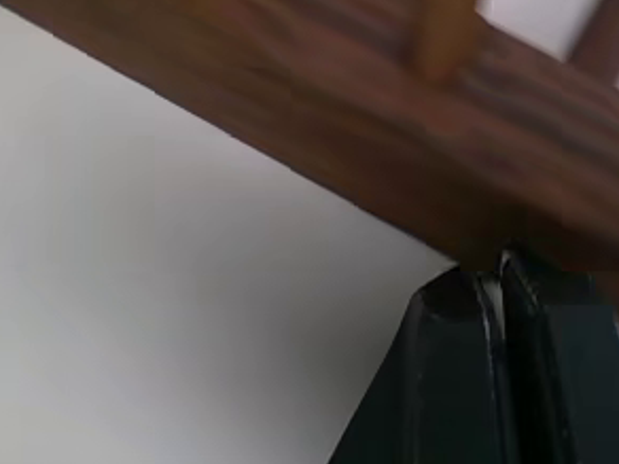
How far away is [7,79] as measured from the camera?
12.0cm

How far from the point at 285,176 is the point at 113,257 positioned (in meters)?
0.025

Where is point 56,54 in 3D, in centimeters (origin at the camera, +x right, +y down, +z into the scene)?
(-3.5, -2.5, 12.3)

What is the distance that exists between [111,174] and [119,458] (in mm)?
38

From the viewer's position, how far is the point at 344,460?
2.66 inches

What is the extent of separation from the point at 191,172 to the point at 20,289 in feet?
0.085

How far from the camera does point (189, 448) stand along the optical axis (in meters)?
0.097

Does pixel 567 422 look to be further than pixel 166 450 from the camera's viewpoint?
No

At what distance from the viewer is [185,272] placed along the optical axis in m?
0.107

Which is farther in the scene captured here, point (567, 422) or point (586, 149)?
point (586, 149)

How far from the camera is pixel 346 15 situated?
0.107m

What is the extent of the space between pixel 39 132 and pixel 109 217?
0.65 inches

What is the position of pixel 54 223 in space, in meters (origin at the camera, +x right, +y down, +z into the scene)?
(-0.032, -0.001, 0.110)

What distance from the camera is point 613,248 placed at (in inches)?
3.67

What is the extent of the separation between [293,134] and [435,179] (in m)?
0.021

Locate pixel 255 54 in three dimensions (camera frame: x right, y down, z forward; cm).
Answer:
(-0.7, -2.2, 10.7)

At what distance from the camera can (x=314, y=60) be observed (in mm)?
105

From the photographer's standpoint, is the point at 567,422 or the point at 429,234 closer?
the point at 567,422

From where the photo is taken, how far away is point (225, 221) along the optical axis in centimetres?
11.1

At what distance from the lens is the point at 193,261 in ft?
0.355

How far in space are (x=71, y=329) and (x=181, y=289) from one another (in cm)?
1.3
